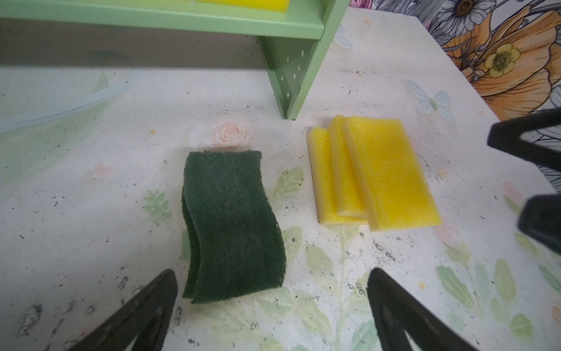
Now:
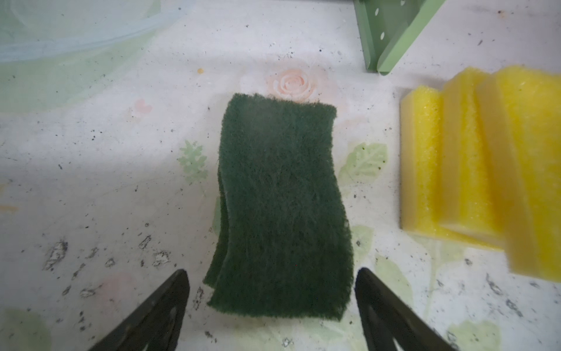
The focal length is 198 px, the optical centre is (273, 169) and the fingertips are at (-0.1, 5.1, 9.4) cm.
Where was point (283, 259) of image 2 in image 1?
[239, 257]
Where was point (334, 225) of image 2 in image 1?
[269, 227]
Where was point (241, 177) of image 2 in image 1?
[203, 209]
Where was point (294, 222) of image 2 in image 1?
[243, 231]
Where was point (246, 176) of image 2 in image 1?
[207, 207]
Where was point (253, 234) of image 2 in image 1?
[217, 246]
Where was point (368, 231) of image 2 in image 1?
[299, 229]
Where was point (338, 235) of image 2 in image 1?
[273, 233]
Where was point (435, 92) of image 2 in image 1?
[324, 130]
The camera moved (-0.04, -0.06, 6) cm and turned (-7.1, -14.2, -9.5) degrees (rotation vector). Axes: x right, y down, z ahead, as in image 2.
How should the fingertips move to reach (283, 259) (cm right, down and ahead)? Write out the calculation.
Same point in image 1: (239, 257)
Lens distortion: small, but non-square pixels can throw off triangulation
Depth ≈ 9.8 cm
Right of the camera ≈ 0.5 cm
Down from the camera ≈ 4.1 cm
From the fingertips = (right, down, depth) - fingertips = (0.5, 4.1, 9.8) - (-0.1, 5.1, 9.4) = (0.6, -1.0, 0.4) cm
Would closing now pinch that exact spot? maybe
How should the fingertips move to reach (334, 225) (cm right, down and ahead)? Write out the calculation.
Same point in image 1: (269, 227)
Lens distortion: small
Without the rotation = (269, 227) rotated by (7.1, 14.2, 9.5) degrees = (311, 205)
Shift in x = 311 - 334 = -23 px
Pixels from centre = 311 - 273 = 38 px
Depth = (focal length * move right - pixels from centre * move ahead) / shift = (198 * (-0.04) - 38 * 6) / (-23) = (-7.92 - 228) / (-23) = -235.92 / (-23) = 10.3 cm
Right of the camera ≈ 3.2 cm
Down from the camera ≈ 2.7 cm
From the fingertips = (right, down, depth) - fingertips = (3.2, 2.7, 10.3) - (-0.1, 5.1, 9.4) = (3.3, -2.4, 0.9) cm
Would closing now pinch that exact spot? no
